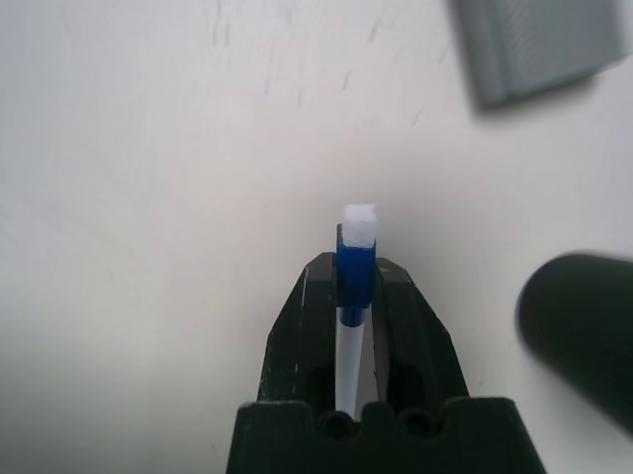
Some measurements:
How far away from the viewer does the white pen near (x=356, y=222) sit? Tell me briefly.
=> Approximately 12.1cm.
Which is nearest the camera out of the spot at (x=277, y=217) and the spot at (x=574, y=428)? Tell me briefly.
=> The spot at (x=277, y=217), it seems.
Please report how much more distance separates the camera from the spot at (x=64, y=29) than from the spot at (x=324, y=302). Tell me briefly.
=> 5.4cm, approximately.
